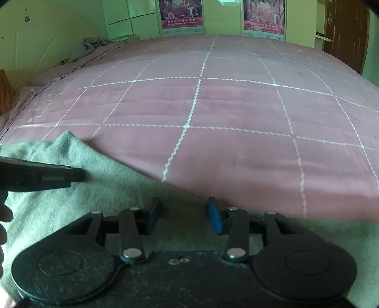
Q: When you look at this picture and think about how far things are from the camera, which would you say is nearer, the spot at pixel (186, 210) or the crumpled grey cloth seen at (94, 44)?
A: the spot at pixel (186, 210)
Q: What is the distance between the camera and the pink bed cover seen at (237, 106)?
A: around 24.9 centimetres
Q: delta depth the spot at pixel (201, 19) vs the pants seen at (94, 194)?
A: around 111.9 centimetres
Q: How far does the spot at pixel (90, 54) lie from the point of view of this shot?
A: around 77.0 centimetres
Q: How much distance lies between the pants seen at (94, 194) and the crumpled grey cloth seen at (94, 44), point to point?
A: around 123.0 centimetres
